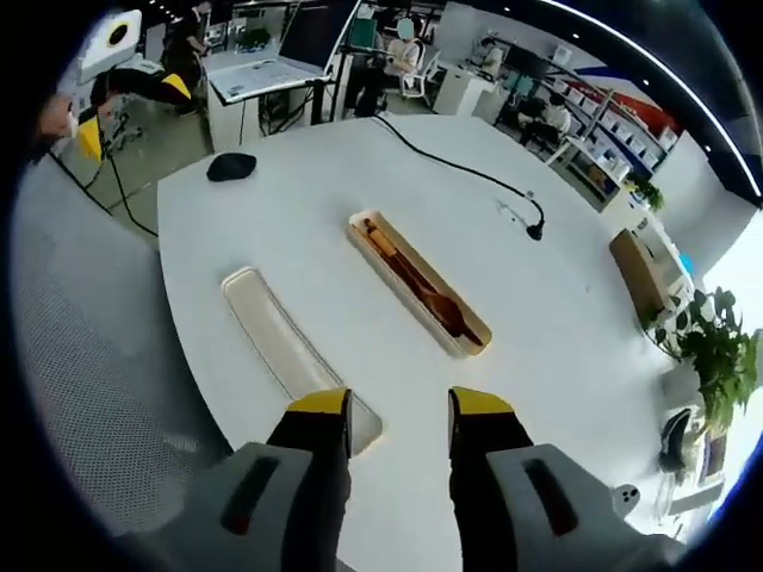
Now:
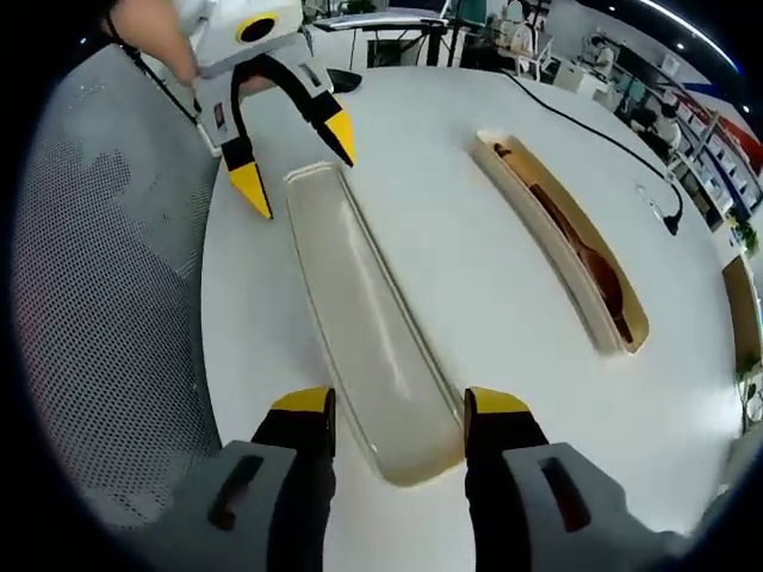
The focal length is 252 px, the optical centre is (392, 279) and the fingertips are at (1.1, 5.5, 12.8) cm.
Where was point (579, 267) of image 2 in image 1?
[425, 311]
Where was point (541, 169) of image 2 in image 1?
[399, 239]
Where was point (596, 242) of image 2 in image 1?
[442, 286]
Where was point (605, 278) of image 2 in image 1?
[447, 311]
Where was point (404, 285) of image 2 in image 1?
[319, 348]
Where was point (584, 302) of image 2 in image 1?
[434, 331]
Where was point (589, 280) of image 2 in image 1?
[432, 318]
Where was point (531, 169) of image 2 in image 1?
[391, 241]
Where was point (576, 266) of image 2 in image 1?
[422, 310]
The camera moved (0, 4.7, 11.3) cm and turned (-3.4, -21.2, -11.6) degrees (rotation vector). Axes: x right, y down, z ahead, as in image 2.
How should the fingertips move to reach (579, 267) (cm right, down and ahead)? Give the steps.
In image 1: (425, 311)
Lens distortion: too large to triangulate
Depth: about 14.2 cm
Right of the camera: about 13.2 cm
Down from the camera: about -0.8 cm
Offset = (right, down, depth) - fingertips = (13.2, -0.8, 14.2) - (1.1, 5.5, 12.8) = (12.1, -6.3, 1.4) cm
Between the fingers? no
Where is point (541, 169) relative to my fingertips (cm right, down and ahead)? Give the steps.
In image 1: (399, 239)
Lens distortion: too large to triangulate
Depth: about 19.3 cm
Right of the camera: about 14.2 cm
Down from the camera: about -10.4 cm
Offset = (right, down, depth) - fingertips = (14.2, -10.4, 19.3) - (1.1, 5.5, 12.8) = (13.1, -15.9, 6.5) cm
Between the fingers? no
